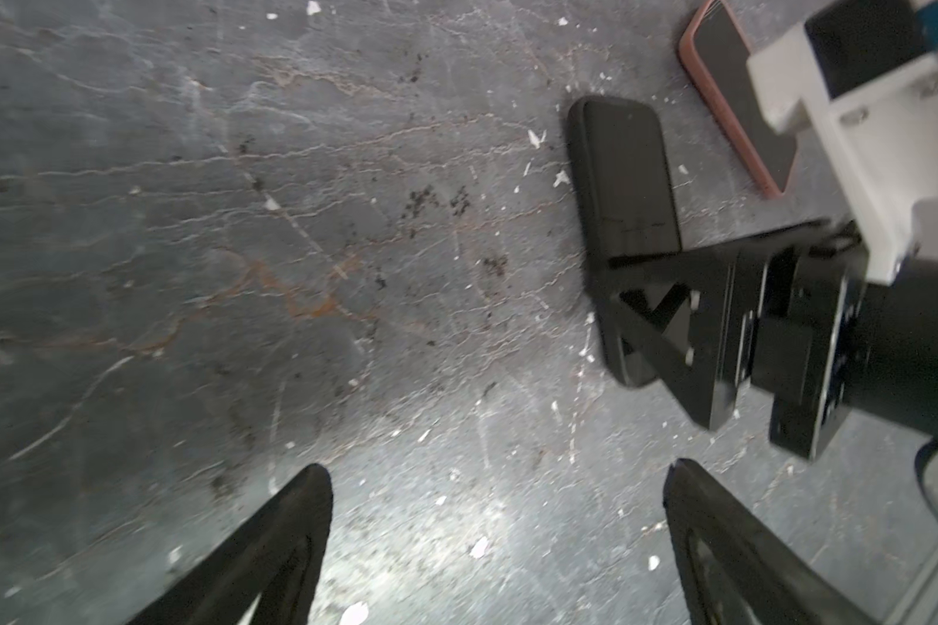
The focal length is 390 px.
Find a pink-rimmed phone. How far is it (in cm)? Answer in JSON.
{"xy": [730, 90], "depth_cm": 30.0}
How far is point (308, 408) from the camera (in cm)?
14.1
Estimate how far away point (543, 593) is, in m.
0.18
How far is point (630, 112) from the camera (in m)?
0.23
